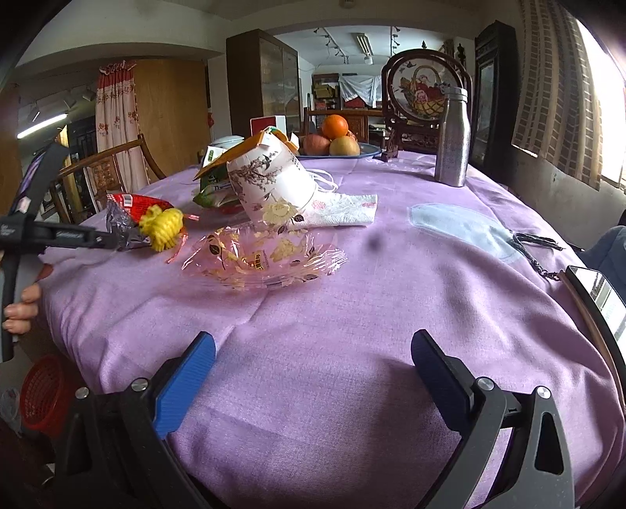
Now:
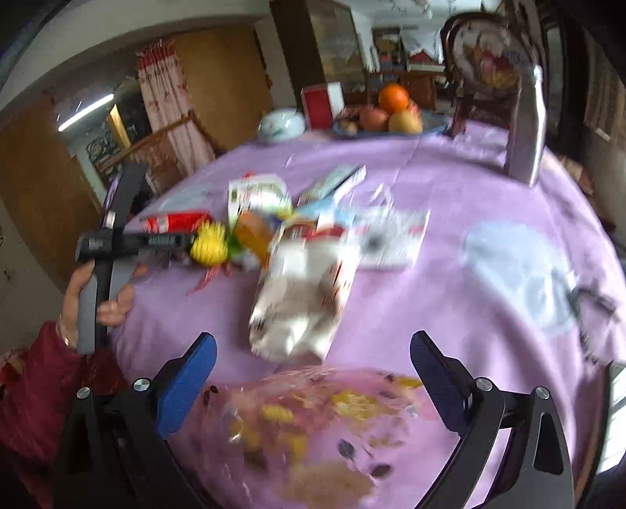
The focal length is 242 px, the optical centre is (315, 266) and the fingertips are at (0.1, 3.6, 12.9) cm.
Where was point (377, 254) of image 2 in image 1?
[338, 217]
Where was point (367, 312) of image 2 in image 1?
[340, 252]
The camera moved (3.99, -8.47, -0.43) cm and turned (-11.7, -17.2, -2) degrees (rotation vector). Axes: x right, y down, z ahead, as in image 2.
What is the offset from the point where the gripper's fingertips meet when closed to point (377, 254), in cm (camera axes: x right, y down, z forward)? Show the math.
In image 1: (338, 217)
Lens distortion: small
Corrected for the turn = (338, 217) rotated by (11.7, 17.2, 2) degrees = (424, 158)
Parallax in y = 158 − 254 = -96 px
Pixels from centre = 158 − 266 = -108 px
Depth = (focal length × move down − pixels from centre × move ahead) ÷ parallax = (242 × (-8.47) − (-108) × (-0.43)) ÷ (-96) = (-2049.74 − 46.44) ÷ (-96) = -2096.18 ÷ (-96) = 21.8 cm
Right of the camera = (x − centre x) × depth ÷ focal length = (377 − 315) × 21.8 ÷ 242 = 5.6 cm
Down from the camera = (y − centre y) × depth ÷ focal length = (254 − 266) × 21.8 ÷ 242 = -1.1 cm
From the fingertips = (right, down, depth) − fingertips = (5.6, -1.1, 21.8) − (0.1, 3.6, 12.9) = (5.5, -4.7, 8.9) cm
Between the fingers? no
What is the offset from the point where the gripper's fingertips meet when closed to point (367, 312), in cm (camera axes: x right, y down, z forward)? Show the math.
In image 1: (340, 252)
Lens distortion: small
Corrected for the turn = (340, 252) rotated by (11.7, 17.2, 2) degrees = (422, 200)
Parallax in y = 200 − 312 = -112 px
Pixels from centre = 200 − 266 = -66 px
Depth = (focal length × move down − pixels from centre × move ahead) ÷ parallax = (242 × (-8.47) − (-66) × (-0.43)) ÷ (-112) = (-2049.74 − 28.38) ÷ (-112) = -2078.12 ÷ (-112) = 18.6 cm
Right of the camera ≈ 4.2 cm
Down from the camera ≈ 3.6 cm
From the fingertips = (right, down, depth) − fingertips = (4.2, 3.6, 18.6) − (0.1, 3.6, 12.9) = (4.1, 0.0, 5.7) cm
Between the fingers? no
